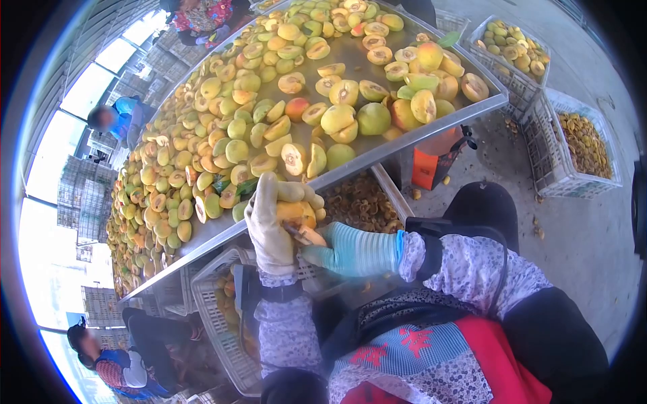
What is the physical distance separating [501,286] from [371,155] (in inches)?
10.73

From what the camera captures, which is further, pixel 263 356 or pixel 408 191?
pixel 408 191

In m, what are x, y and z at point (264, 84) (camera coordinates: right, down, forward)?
(-0.209, -0.379, 0.527)

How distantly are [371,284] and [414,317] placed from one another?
1.317 feet

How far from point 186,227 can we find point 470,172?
1.00 m

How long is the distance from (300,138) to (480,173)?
0.68m

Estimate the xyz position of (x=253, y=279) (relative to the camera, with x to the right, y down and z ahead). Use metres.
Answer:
(-0.116, 0.104, 0.276)

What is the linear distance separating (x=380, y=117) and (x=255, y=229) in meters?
0.28

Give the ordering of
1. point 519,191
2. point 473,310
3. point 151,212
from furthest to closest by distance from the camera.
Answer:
point 519,191 → point 151,212 → point 473,310

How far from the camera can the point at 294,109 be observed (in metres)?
0.42

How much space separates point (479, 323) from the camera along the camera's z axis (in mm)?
176

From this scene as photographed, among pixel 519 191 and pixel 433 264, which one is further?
pixel 519 191

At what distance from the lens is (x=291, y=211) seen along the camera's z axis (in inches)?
9.93

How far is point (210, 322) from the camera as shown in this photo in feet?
2.03

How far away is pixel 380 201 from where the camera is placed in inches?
27.80

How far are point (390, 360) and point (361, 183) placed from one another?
63.7 cm

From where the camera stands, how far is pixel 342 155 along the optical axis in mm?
358

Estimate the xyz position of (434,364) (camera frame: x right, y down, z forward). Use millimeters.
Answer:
(103, 159, 147)

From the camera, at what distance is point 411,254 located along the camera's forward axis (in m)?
0.22

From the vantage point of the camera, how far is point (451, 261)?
0.699 ft

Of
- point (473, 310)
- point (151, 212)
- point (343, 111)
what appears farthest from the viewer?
point (151, 212)

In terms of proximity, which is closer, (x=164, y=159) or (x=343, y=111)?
(x=343, y=111)

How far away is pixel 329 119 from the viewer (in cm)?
35.7
